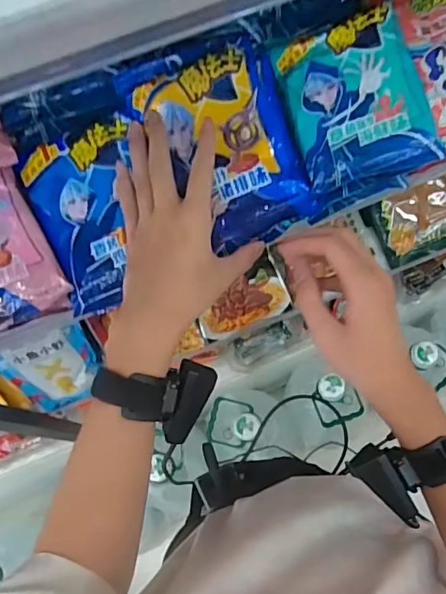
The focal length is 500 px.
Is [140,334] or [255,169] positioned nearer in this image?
[140,334]

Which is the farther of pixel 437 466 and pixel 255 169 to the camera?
pixel 255 169

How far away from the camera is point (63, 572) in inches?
13.55

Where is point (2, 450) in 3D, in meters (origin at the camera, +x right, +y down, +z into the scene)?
(-0.468, 0.346, 1.131)

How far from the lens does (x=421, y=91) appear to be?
0.495m

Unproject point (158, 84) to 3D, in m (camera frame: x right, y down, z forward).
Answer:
(-0.050, -0.180, 0.521)

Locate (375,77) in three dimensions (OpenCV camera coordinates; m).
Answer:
(0.148, -0.198, 0.510)

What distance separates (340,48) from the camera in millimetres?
528

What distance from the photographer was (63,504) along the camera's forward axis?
37.5cm

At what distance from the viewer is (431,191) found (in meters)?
0.879

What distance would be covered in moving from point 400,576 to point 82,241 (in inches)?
16.28

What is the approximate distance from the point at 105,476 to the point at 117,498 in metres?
0.019

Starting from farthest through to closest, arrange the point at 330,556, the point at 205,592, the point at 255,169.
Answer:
the point at 255,169, the point at 330,556, the point at 205,592

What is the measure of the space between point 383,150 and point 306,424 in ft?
2.698

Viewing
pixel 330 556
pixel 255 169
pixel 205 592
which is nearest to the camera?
pixel 205 592

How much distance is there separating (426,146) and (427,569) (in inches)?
15.08

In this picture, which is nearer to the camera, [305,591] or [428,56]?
[305,591]

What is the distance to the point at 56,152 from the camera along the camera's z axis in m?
0.552

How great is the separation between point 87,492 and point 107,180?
0.974ft

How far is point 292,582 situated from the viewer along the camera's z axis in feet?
0.997

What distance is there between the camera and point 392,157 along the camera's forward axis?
0.490 metres

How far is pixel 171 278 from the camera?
40.9 centimetres

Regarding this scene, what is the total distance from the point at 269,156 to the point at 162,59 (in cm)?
13.0
